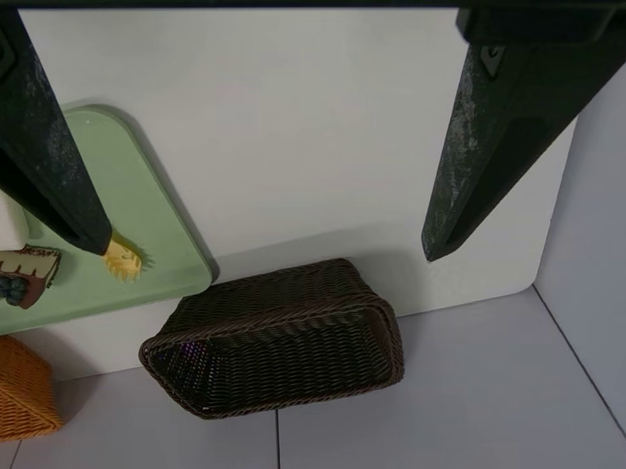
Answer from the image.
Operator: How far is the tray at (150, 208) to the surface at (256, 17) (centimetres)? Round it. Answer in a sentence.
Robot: A string stretched from the tray at (150, 208) to the surface at (256, 17) would measure 23cm.
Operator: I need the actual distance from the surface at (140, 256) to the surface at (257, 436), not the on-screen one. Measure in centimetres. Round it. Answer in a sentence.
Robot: The distance separating the surface at (140, 256) and the surface at (257, 436) is roughly 29cm.
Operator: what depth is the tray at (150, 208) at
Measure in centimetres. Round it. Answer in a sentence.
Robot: The tray at (150, 208) has a depth from the camera of 44cm.
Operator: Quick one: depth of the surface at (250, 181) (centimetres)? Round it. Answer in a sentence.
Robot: Relative to the camera, the surface at (250, 181) sits at a depth of 44cm.
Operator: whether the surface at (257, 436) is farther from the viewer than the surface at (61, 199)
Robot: Yes.
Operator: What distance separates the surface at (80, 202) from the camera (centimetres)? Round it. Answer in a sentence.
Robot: The camera sees the surface at (80, 202) at a depth of 11cm.
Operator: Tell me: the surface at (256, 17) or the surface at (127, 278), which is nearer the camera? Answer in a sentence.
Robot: The surface at (256, 17) and the surface at (127, 278) differ in depth, and the closer of them is the surface at (256, 17).
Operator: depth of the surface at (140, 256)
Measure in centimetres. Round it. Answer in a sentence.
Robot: The surface at (140, 256) is at a depth of 49cm.
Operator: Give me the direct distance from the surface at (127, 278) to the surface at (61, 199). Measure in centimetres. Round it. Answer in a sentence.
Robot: Between the surface at (127, 278) and the surface at (61, 199), the distance is 46cm.
